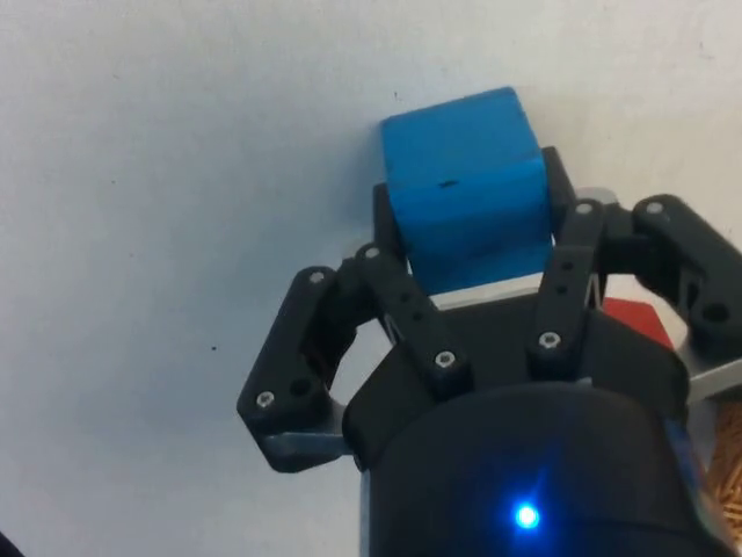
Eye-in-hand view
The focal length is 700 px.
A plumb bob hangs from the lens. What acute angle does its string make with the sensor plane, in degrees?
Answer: 49 degrees.
